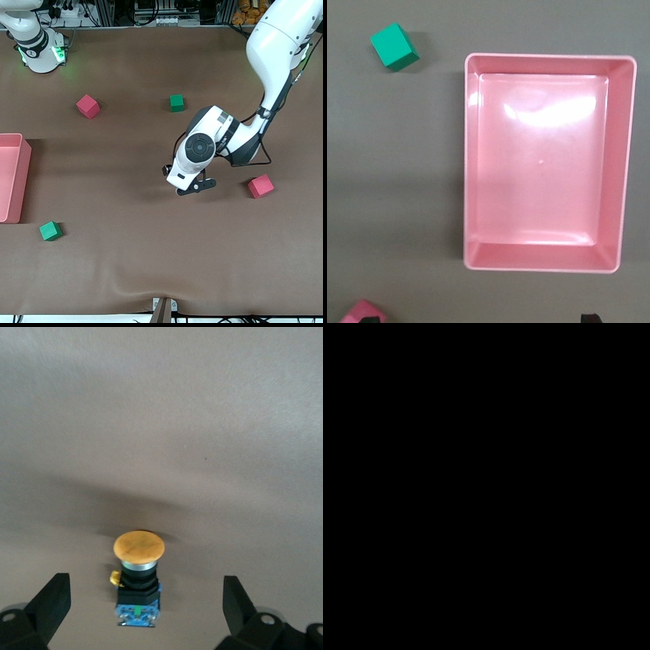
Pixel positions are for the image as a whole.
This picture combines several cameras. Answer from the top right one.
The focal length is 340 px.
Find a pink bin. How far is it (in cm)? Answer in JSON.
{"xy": [620, 161], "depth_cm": 51.9}
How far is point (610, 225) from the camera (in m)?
0.56
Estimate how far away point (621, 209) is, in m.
0.51
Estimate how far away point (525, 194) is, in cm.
60.8
